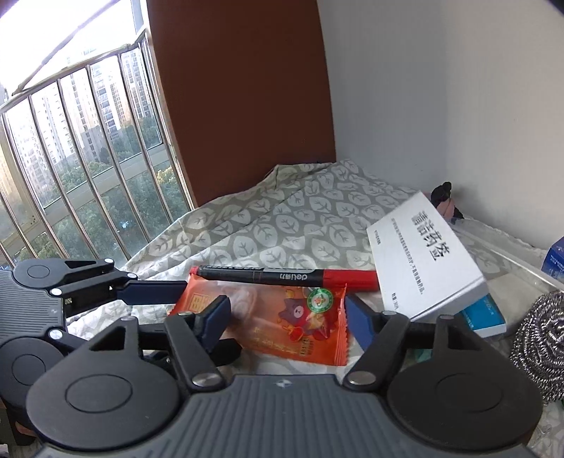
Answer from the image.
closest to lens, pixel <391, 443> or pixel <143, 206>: pixel <391, 443>
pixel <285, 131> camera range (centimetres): 24
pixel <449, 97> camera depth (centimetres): 16
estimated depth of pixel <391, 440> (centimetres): 4
